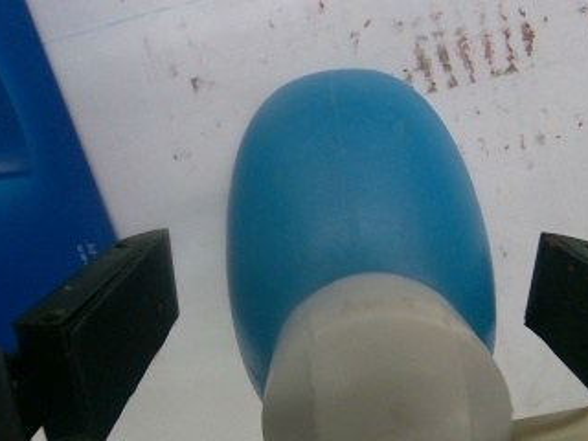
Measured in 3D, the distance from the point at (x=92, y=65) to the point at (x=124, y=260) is 7.2 inches.
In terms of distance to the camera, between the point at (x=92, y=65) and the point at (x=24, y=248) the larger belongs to the point at (x=92, y=65).
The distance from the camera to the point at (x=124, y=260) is 3.3 inches.
